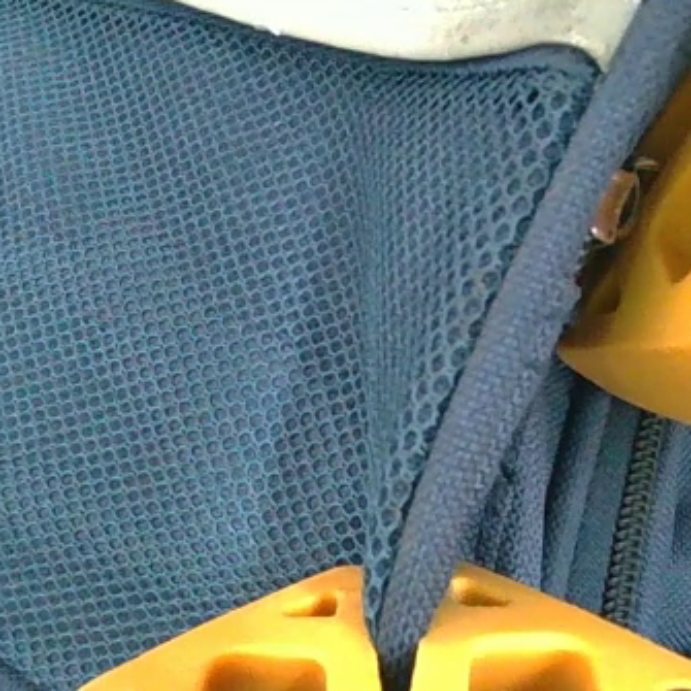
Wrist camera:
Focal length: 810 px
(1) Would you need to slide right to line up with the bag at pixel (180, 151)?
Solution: no
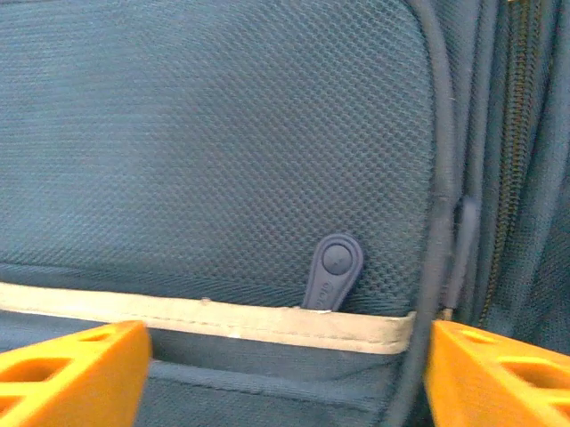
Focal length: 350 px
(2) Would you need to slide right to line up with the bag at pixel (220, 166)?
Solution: no
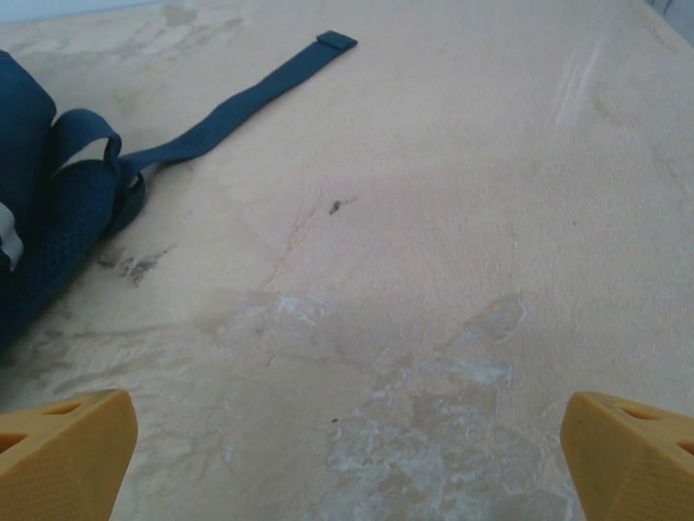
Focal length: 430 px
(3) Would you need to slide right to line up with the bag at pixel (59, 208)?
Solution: no
